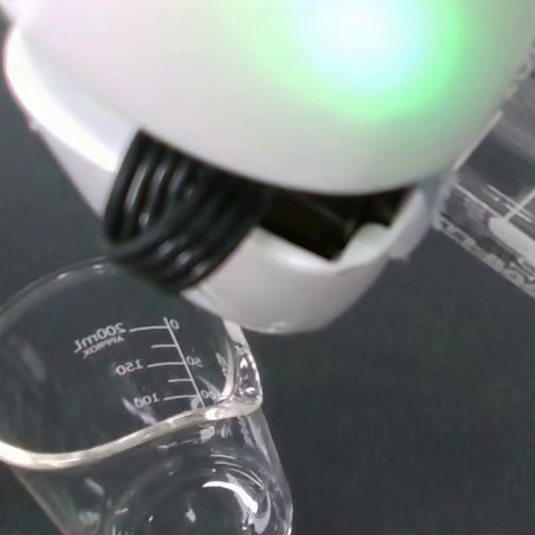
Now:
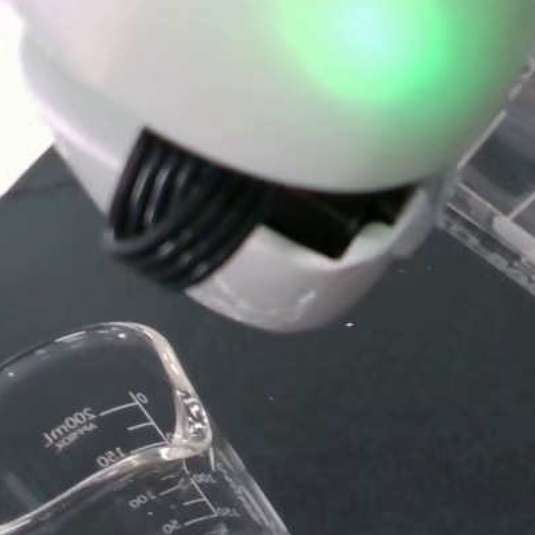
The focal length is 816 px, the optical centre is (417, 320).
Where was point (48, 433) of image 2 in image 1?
[79, 341]
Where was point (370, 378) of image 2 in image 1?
[364, 318]
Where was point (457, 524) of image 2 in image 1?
[428, 478]
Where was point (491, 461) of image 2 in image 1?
[466, 425]
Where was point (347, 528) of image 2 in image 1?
[328, 460]
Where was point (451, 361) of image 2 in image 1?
[442, 318]
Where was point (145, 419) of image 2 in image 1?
[171, 342]
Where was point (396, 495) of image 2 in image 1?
[375, 438]
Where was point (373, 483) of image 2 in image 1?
[356, 422]
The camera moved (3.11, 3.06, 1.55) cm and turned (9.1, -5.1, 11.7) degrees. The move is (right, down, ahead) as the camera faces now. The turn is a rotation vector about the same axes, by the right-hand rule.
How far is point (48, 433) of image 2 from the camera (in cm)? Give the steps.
Same point in image 1: (79, 341)
Lens distortion: small
Without the rotation = (79, 341) rotated by (-9.1, 5.1, -11.7) degrees = (178, 530)
Parallax in x = 178 - 48 = 130 px
Pixels from centre = 178 - 417 = -239 px
Depth = (focal length * move right - pixels from centre * move ahead) / parallax = (816 * 3.11 - (-239) * 1.55) / 130 = (2537.76 - (-370.45)) / 130 = 2908.21 / 130 = 22.4 cm
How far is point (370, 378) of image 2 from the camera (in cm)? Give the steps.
Same point in image 1: (364, 318)
Lens distortion: small
Without the rotation = (364, 318) rotated by (-9.1, 5.1, -11.7) degrees = (450, 451)
Parallax in x = 450 - 370 = 80 px
Pixels from centre = 450 - 417 = 33 px
Depth = (focal length * move right - pixels from centre * move ahead) / parallax = (816 * 3.11 - 33 * 1.55) / 80 = (2537.76 - 51.15) / 80 = 2486.61 / 80 = 31.1 cm
